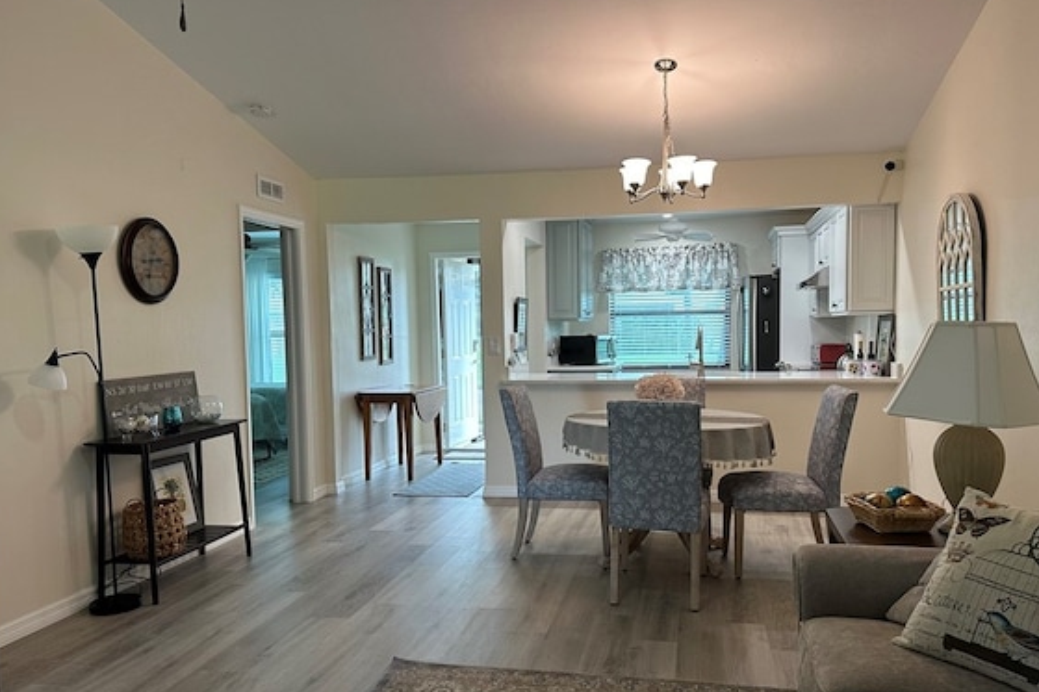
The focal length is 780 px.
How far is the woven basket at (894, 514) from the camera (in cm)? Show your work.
Edge pixels: (851, 512), (944, 512)
True size ≈ 29.2 cm
Apparent size = 944 − 851 = 93 px
Distance = focal length × true size / apparent size = 780 × 29.2 / 93 = 244.9 cm
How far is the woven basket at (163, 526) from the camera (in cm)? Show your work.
Edge pixels: (119, 530), (187, 530)
True size ≈ 33.1 cm
Apparent size = 187 − 119 = 68 px
Distance = focal length × true size / apparent size = 780 × 33.1 / 68 = 379.7 cm
